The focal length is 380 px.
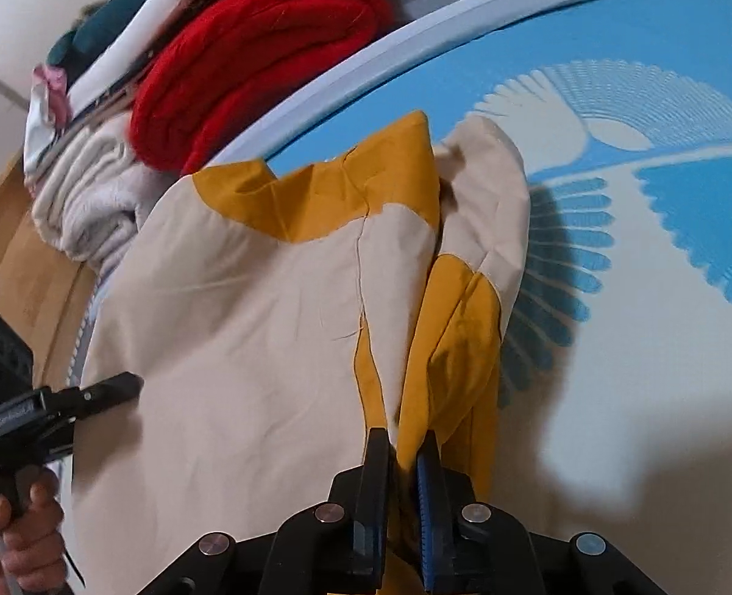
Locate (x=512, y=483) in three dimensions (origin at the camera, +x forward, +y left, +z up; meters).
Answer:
(0.153, -0.069, -0.087)

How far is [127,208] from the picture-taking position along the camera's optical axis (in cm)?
72.8

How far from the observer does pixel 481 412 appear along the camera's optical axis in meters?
0.133

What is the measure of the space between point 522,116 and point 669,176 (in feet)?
0.451

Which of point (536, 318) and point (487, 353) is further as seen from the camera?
point (536, 318)

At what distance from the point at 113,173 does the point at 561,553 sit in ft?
3.340

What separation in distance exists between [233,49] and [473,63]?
0.403 m

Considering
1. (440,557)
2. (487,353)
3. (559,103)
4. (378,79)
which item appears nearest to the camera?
(440,557)

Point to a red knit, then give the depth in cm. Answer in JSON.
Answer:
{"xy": [257, 48], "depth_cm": 51.8}

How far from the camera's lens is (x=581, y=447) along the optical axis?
14.1 cm

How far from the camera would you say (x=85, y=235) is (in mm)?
869

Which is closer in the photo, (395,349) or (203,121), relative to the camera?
(395,349)

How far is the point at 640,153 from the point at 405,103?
271 mm

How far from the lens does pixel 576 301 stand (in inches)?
6.97

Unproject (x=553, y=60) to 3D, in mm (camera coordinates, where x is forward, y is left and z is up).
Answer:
(284, -175, 242)

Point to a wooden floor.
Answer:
(24, 268)

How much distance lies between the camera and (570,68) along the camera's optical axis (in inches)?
10.45

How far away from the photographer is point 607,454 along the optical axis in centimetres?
13.2

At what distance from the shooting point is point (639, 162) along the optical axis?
7.42 inches
